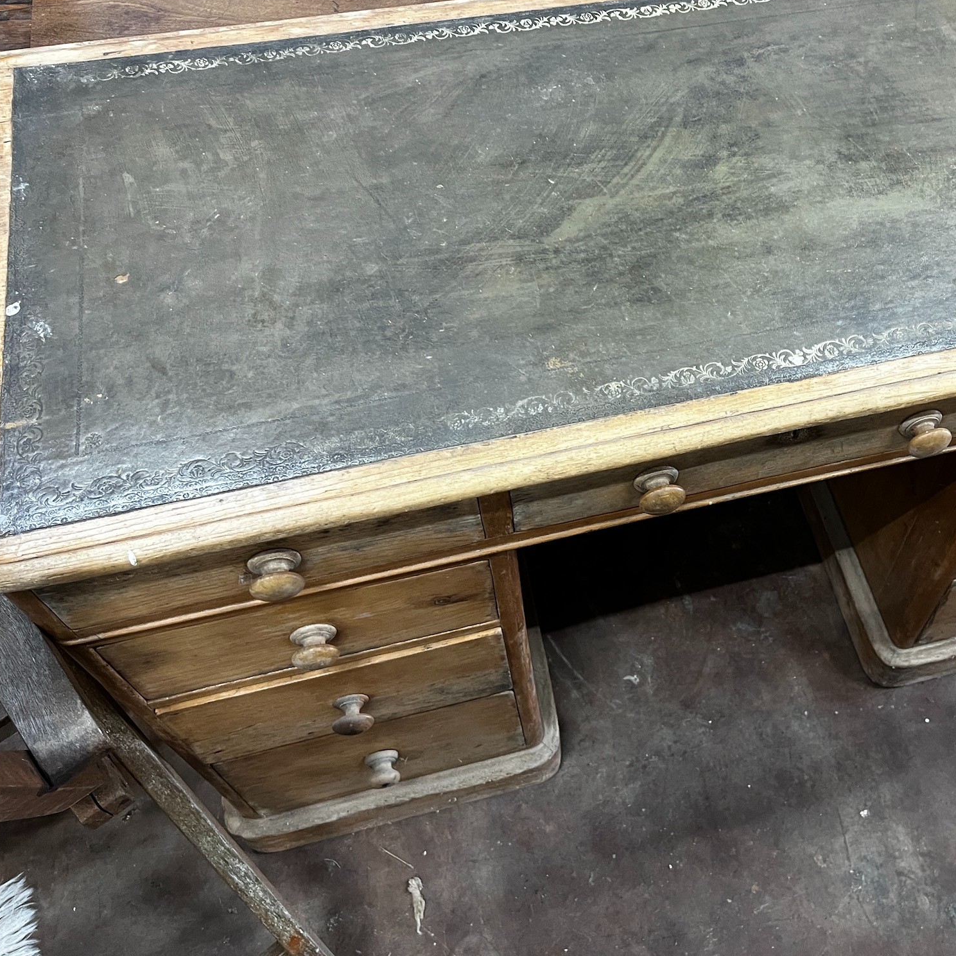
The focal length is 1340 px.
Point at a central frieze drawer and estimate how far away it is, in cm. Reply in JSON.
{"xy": [769, 459], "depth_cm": 111.3}
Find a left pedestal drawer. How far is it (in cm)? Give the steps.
Position in the image: (302, 648)
Endpoints: (114, 669), (494, 588)
Apparent size = sqrt((494 - 114)^2 + (669 - 588)^2) = 389 px
Physical size: about 32.7 cm
Distance from the camera = focal length * physical size / apparent size = 1340 * 32.7 / 389 = 112.6 cm
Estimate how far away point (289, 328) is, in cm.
104.9
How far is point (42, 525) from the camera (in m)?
0.949
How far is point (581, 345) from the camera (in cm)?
105.2
